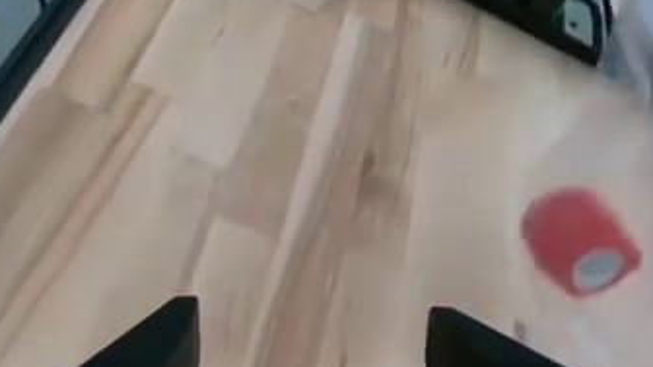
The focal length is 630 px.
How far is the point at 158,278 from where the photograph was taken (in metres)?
0.351

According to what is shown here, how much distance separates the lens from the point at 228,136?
427 mm

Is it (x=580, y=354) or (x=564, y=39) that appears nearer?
(x=580, y=354)

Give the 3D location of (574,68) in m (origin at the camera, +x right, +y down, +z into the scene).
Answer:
(0.241, -0.112, 0.656)

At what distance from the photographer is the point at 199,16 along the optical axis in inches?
18.75

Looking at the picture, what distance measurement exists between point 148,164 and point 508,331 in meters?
0.268

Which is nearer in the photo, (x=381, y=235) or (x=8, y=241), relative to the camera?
(x=8, y=241)

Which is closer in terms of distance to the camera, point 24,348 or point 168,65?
point 24,348

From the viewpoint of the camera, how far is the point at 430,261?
1.464ft

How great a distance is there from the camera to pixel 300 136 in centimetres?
45.4

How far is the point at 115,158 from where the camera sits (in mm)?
380

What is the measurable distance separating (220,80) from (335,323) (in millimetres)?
191

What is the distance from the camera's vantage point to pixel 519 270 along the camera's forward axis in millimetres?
478

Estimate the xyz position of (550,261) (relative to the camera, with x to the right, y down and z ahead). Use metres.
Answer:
(0.168, 0.060, 0.495)

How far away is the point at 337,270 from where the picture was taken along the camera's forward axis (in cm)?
40.8

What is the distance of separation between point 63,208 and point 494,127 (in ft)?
1.194

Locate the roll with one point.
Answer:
(582, 239)

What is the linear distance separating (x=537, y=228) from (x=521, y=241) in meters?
0.019
